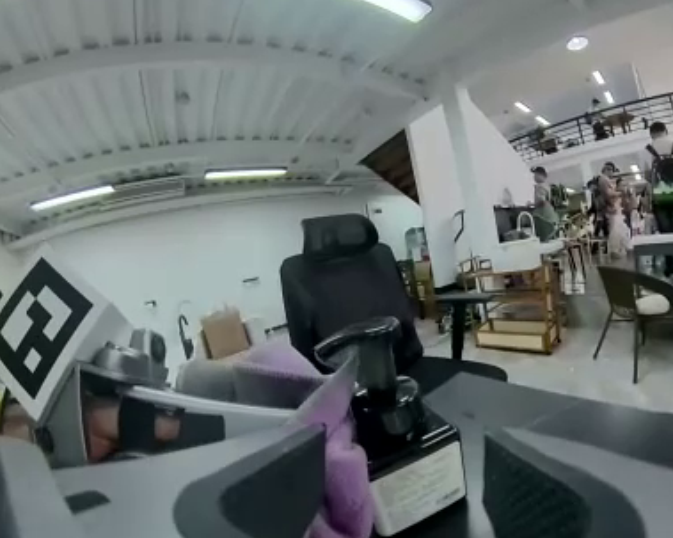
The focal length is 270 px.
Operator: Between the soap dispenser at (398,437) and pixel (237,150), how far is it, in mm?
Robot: 4130 mm
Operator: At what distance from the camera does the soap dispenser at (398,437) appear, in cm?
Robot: 13.8 cm
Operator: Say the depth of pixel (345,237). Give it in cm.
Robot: 113.7 cm
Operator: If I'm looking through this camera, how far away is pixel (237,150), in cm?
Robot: 361.2 cm
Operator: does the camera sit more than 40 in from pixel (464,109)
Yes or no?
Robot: Yes
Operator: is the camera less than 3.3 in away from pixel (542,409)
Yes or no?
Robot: No
